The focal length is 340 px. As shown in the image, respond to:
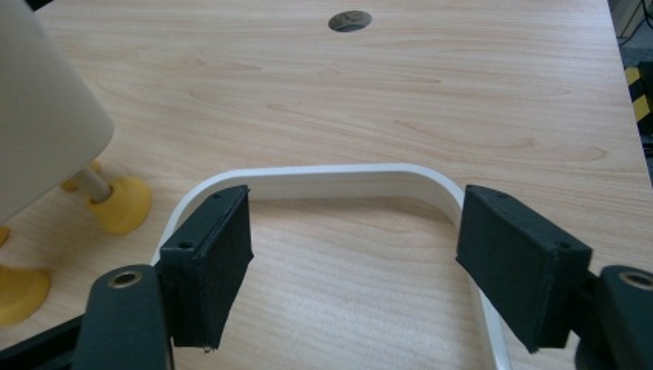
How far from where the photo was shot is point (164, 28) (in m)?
0.440

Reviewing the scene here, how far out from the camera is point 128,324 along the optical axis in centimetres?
5.3

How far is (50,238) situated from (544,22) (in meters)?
0.463

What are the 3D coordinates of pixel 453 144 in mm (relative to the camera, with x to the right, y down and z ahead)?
(93, -29, 243)

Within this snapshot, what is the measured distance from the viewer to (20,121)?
146mm

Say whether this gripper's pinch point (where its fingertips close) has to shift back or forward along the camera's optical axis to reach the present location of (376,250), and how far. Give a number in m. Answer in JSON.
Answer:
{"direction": "forward", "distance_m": 0.087}

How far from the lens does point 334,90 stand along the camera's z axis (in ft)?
0.990

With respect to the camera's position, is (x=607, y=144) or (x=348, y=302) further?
(x=607, y=144)

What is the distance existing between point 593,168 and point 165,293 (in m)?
0.253

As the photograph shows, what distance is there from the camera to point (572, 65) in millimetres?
275

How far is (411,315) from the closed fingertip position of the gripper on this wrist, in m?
0.094

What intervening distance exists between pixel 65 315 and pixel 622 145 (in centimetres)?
37.4

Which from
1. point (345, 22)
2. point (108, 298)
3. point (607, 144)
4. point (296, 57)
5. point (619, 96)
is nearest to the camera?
point (108, 298)

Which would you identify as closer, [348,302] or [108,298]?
[108,298]

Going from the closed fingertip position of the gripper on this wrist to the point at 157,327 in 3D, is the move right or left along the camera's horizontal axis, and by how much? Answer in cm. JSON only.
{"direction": "left", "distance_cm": 3.5}

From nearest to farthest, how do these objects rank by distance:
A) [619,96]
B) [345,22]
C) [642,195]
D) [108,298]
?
1. [108,298]
2. [642,195]
3. [619,96]
4. [345,22]

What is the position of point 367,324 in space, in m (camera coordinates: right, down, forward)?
(0.022, 0.073, 0.175)

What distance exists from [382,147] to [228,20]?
0.300 metres

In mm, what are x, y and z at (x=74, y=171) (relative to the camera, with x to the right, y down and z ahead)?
(-131, -7, 173)

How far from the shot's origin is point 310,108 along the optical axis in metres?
0.291

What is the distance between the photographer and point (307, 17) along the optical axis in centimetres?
39.7

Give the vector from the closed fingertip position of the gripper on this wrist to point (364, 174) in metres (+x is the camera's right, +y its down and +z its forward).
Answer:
(0.015, -0.013, 0.096)

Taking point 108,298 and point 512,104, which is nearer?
point 108,298

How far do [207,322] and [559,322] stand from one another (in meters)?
0.076

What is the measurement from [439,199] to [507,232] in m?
0.125

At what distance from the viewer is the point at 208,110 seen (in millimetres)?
312

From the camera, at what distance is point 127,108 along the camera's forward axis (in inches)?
13.21
